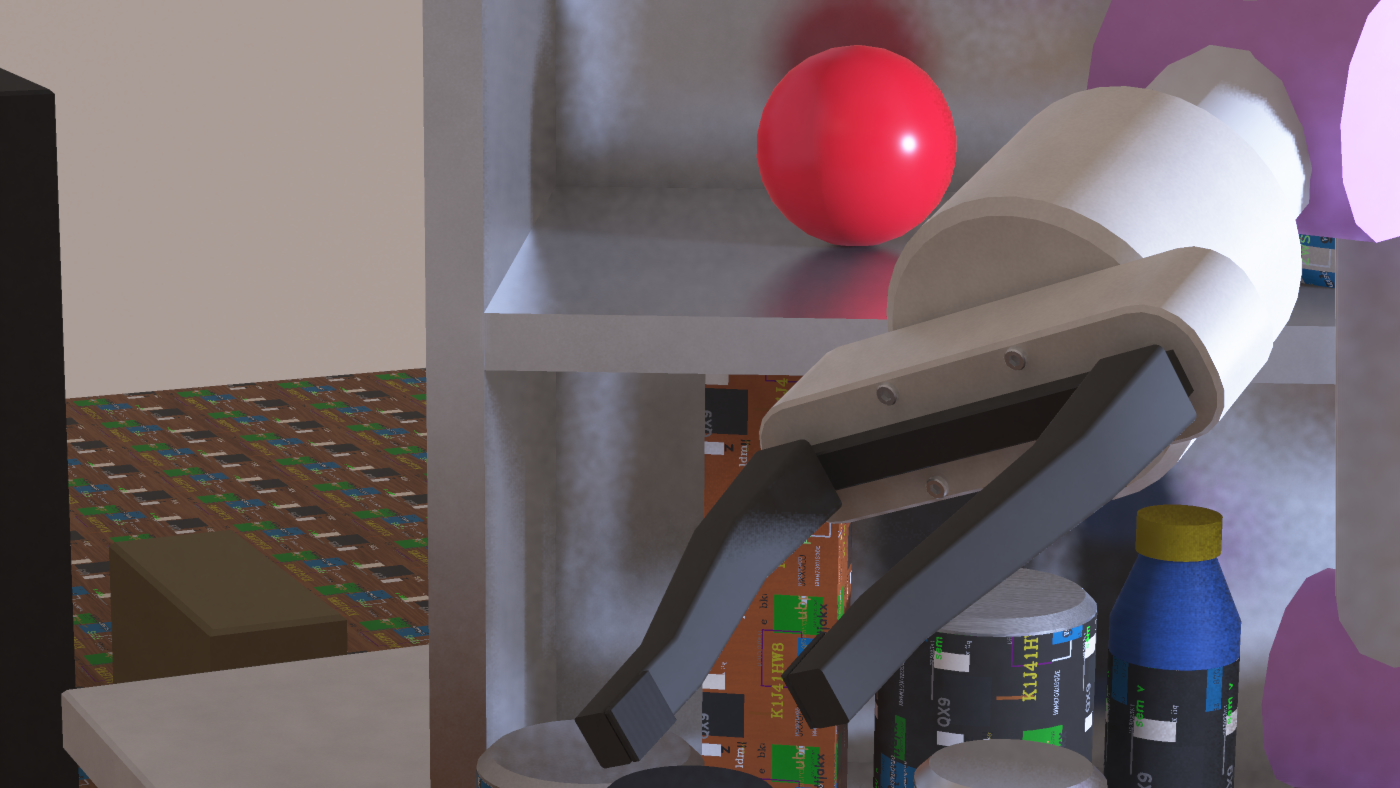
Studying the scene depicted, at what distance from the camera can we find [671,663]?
0.598 m

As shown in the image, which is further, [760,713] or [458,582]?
[760,713]

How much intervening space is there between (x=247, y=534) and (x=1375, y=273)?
3892 millimetres

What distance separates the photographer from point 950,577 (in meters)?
0.569

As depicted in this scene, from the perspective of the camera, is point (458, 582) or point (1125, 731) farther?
point (1125, 731)

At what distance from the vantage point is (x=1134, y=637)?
1.095m

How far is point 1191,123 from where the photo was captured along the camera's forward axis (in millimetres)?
679

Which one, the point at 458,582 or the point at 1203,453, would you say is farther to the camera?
the point at 1203,453

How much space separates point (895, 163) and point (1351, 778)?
271 mm

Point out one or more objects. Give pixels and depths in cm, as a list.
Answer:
- ball [856, 145]: 100.7 cm

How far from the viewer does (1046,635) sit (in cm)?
102.2

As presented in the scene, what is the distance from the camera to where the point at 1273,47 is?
729 mm

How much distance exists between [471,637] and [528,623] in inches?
5.69

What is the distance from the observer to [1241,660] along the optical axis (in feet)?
3.942

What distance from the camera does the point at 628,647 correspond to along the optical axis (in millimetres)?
1210

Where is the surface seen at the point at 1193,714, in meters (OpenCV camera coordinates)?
(0.173, 0.112, 1.094)

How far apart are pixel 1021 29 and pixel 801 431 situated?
0.510 m

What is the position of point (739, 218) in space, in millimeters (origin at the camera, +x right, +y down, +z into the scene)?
(14, -62, 1101)
